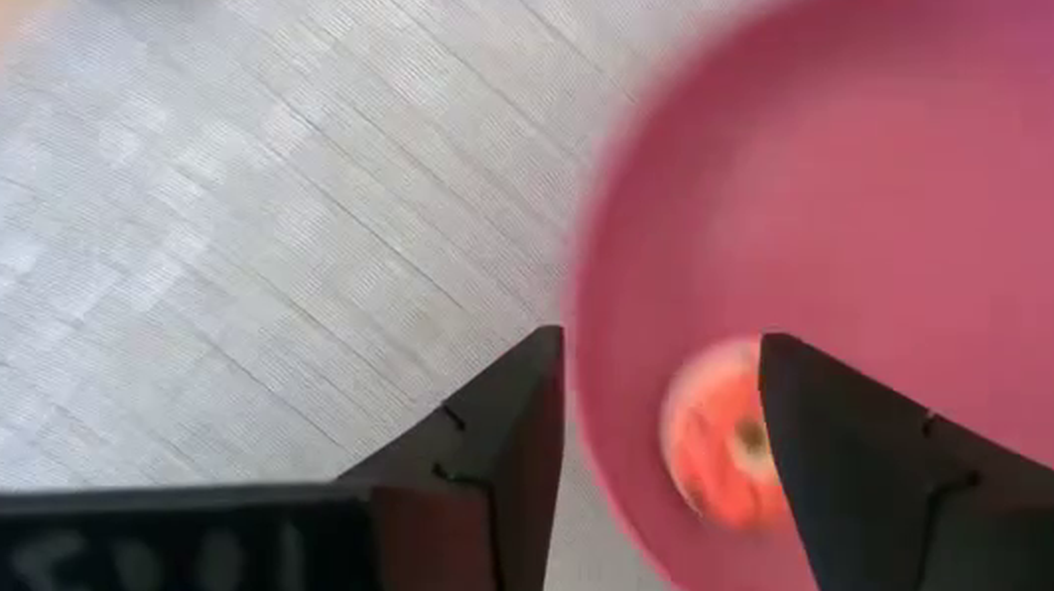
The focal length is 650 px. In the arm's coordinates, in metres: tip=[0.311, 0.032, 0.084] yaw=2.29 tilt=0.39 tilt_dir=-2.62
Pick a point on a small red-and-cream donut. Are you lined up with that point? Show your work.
Small red-and-cream donut: pixel (721, 459)
Spot straight below the gripper: (632, 324)
Gap right in the picture ~ 0.025 m
Gap up in the picture ~ -0.037 m
Picture right, in the arm's axes = (cos(yaw), sin(yaw)) = (cos(2.29), sin(2.29)) = (-0.659, 0.752)
Picture up, in the arm's axes = (-sin(yaw), cos(yaw)) = (-0.752, -0.659)
Move = gap right * picture right + gap up * picture up = 0.025 * (-0.659, 0.752) + (-0.037) * (-0.752, -0.659) = (0.011, 0.043) m
Goal = tip + move = (0.311, 0.032) + (0.011, 0.043) = (0.322, 0.075) m
Length of the move = sqrt(0.011**2 + 0.043**2) = 0.044 m
Lined up (within 0.02 m)? 0.044 >= 0.02, so no
